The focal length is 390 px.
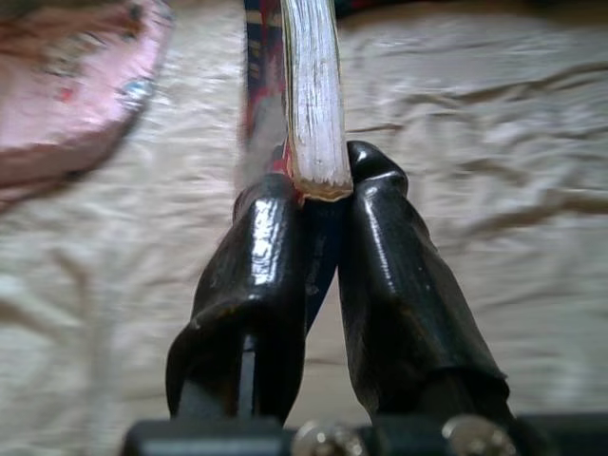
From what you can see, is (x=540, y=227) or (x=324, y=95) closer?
(x=324, y=95)

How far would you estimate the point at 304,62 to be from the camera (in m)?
0.087

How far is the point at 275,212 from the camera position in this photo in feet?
0.217

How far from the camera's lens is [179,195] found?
1.967 ft

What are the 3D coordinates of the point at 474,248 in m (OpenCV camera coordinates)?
(0.216, 0.029, 0.467)

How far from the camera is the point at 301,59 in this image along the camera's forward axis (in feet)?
0.287

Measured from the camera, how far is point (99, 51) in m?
0.949

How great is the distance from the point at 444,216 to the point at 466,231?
1.46 inches

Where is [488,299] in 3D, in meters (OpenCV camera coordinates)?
(0.210, 0.083, 0.419)

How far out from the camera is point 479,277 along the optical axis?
44.0 cm

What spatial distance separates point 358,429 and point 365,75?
82.8cm

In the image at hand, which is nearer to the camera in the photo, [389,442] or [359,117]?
[389,442]

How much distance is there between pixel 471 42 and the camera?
844 mm

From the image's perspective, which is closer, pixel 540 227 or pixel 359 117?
pixel 540 227

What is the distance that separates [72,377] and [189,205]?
0.887 ft

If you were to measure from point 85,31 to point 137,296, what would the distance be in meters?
0.928

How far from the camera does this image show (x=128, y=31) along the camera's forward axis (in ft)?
3.410

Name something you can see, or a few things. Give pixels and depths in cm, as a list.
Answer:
- colourful book (306, 104): 8.2 cm
